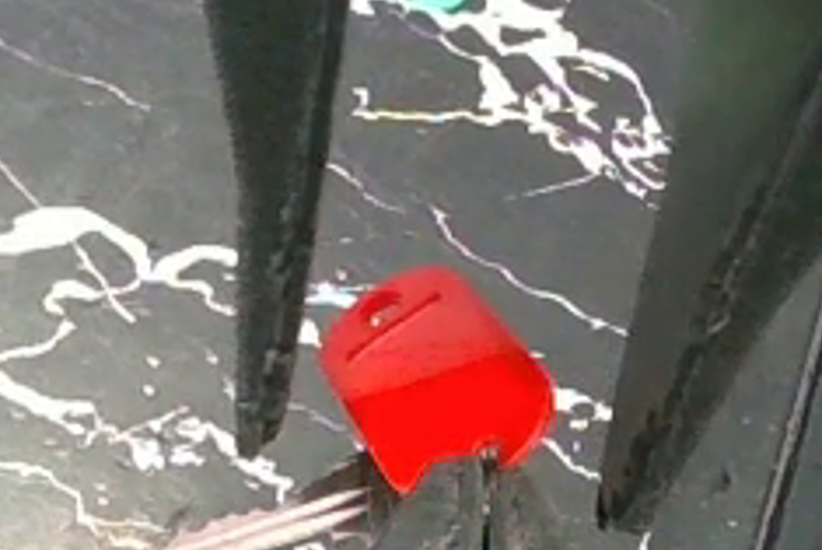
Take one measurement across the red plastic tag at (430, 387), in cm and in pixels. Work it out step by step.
Real size ≈ 2.2 cm
Edge pixels: (366, 444), (503, 324)
Size in the image = √((503 - 366)² + (444 - 324)²) = 182 px
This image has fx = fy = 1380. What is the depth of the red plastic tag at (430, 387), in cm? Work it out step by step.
Distance from the camera = focal length × real size / size in the image = 1380 × 2.2 / 182 = 16.7 cm
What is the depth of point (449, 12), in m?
0.438
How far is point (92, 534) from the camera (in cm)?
31.1
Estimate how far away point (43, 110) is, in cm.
37.3
